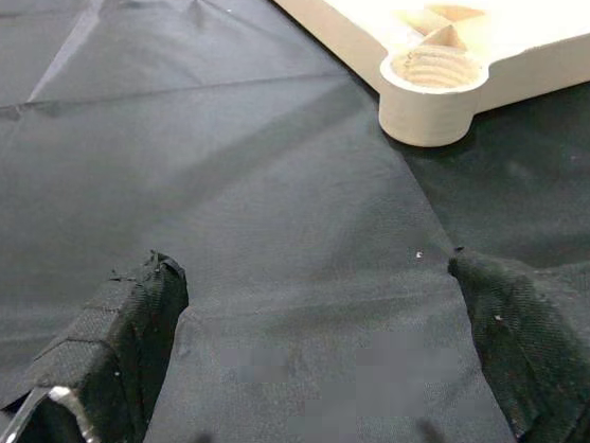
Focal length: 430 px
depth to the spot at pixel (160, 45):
36.6 cm.
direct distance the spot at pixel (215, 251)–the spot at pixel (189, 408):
7.0 cm.
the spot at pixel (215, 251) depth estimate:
19.1 cm.
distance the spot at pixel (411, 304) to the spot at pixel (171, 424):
9.6 cm.
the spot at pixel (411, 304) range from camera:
16.5 cm.
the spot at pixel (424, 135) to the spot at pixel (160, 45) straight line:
25.1 cm.
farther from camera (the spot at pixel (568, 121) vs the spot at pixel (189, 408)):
The spot at pixel (568, 121).
